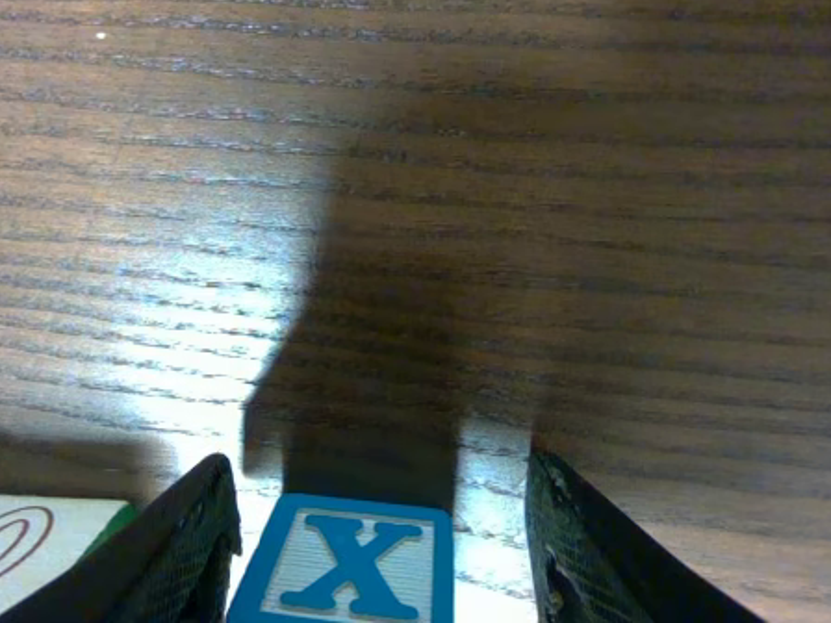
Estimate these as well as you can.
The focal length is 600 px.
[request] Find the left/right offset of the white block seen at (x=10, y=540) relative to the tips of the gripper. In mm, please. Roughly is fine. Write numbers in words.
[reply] fifty-nine millimetres left
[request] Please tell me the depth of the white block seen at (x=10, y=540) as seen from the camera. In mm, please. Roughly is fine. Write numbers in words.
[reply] ninety-seven millimetres
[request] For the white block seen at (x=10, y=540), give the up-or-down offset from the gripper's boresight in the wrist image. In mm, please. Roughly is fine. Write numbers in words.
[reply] seven millimetres down
